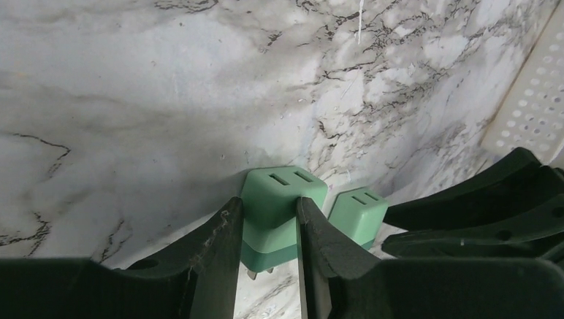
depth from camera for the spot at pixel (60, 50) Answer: 8.4 centimeters
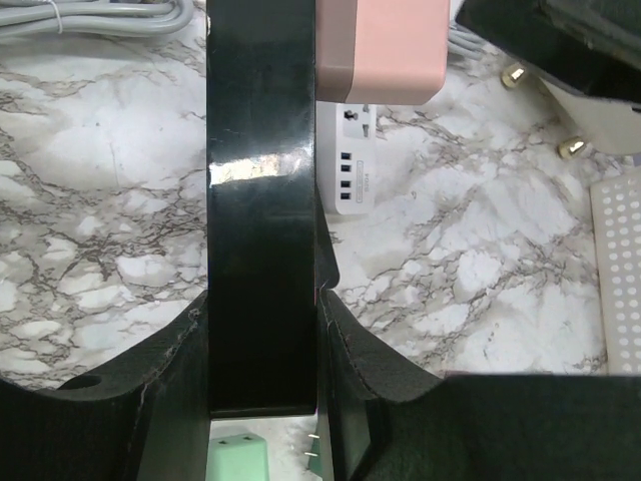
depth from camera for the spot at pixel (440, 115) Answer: 48.2 centimeters
